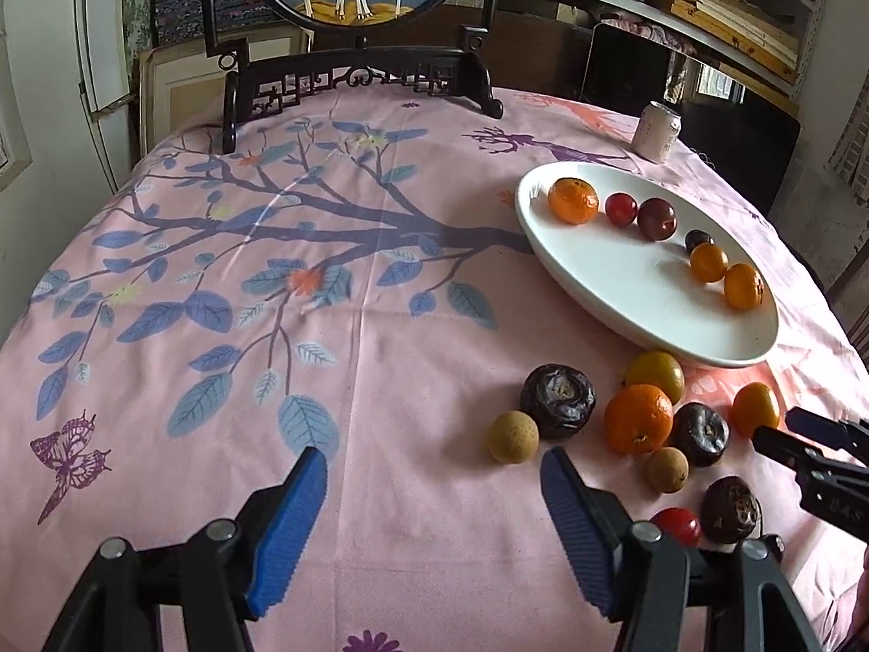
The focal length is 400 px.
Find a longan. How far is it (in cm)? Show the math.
Location: (513, 436)
Opposite edges: (485, 438), (539, 438)
Span in pixels = 539 - 485 = 54 px
True span: about 2.5 cm
Distance = focal length * true span / span in pixels = 400 * 2.5 / 54 = 18.5 cm
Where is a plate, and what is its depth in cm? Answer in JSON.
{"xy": [594, 300], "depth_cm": 22.1}
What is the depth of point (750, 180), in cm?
115.7
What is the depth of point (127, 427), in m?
0.171
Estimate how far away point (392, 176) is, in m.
0.350
